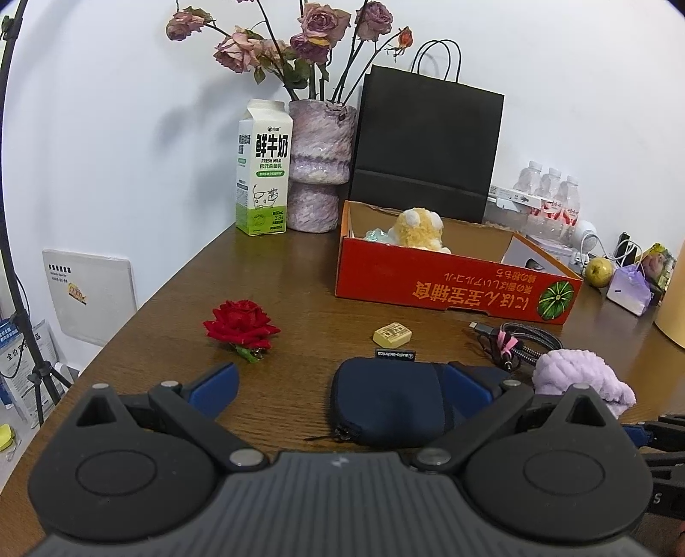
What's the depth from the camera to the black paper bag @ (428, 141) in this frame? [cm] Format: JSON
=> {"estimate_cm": 50.3}
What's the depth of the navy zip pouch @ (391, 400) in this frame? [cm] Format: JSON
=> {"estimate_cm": 18.4}
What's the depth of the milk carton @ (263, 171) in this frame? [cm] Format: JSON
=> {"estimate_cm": 48.0}
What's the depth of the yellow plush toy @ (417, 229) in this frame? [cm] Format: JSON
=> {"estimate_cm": 37.3}
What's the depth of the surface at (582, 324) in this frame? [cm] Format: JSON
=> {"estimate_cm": 37.5}
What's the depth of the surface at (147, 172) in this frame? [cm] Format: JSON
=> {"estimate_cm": 62.6}
